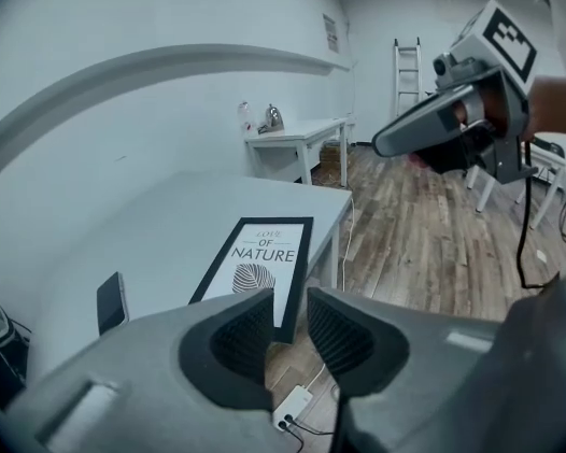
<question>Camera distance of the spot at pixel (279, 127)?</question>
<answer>1.244 meters</answer>
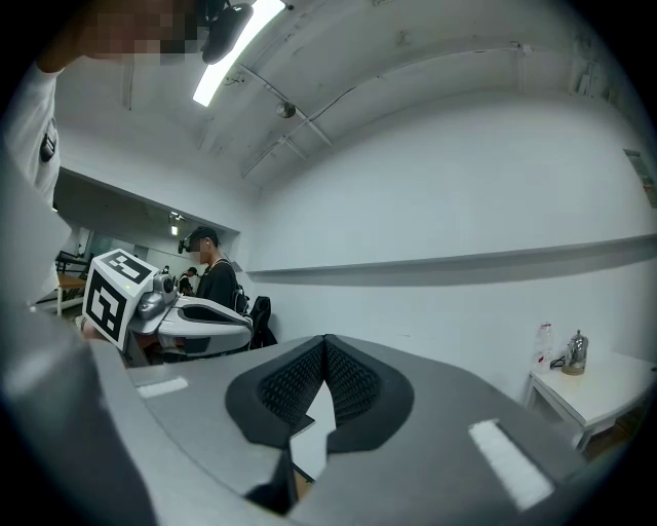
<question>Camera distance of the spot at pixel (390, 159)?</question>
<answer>1.112 meters</answer>
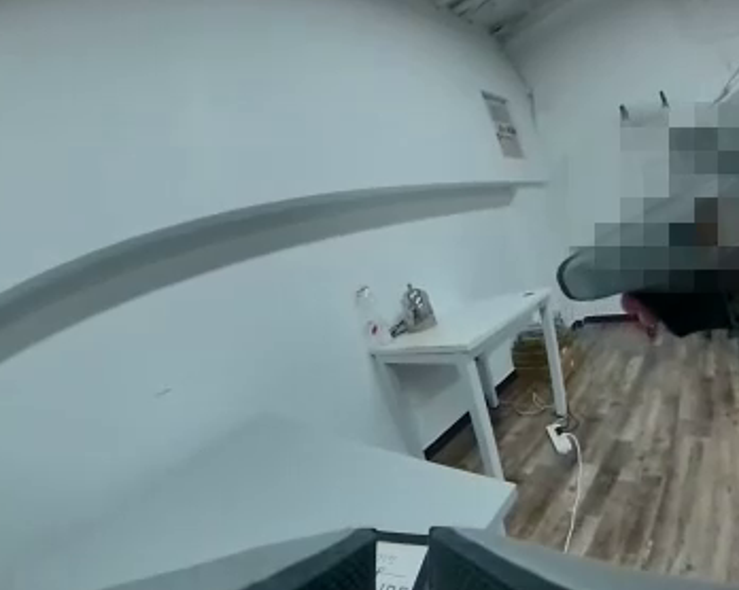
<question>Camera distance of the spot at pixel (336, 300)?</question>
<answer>1.451 meters</answer>
